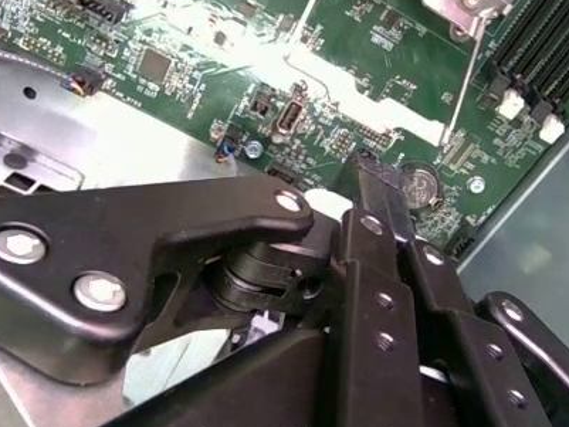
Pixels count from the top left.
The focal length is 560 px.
### depth from camera for the surface at (437, 128)
I need it in mm. Answer in a sentence.
The estimated depth of the surface at (437, 128) from the camera is 186 millimeters.

### How far away from the viewer does the surface at (497, 420) sit (mm)? Tell me briefly.
The surface at (497, 420) sits 79 millimeters from the camera.

### Distance to the surface at (77, 139) exceeds distance to the surface at (220, 226) by how much (mm)? Answer in a sentence.
Taking the surface at (220, 226) as the reference, the surface at (77, 139) is farther away by 171 millimeters.

### Along the viewing direction, how far away is the surface at (328, 328) (mm)? Tell me briefly.
The surface at (328, 328) is at a depth of 95 millimeters.

